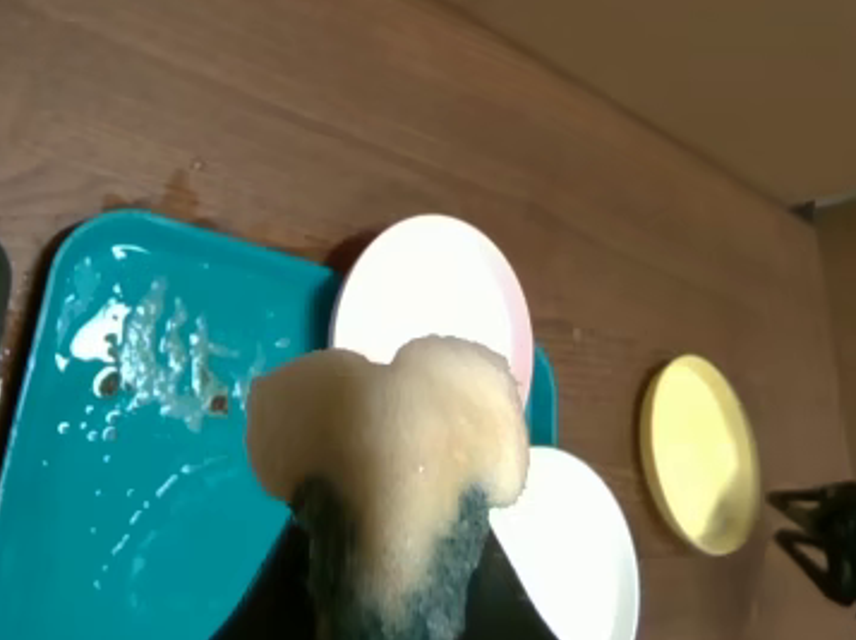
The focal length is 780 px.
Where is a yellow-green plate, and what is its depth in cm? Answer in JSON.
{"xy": [698, 439], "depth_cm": 78.3}
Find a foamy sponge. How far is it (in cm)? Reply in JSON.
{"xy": [389, 449], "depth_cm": 8.0}
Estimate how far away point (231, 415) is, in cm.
45.6
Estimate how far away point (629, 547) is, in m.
0.631
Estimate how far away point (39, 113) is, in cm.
42.7
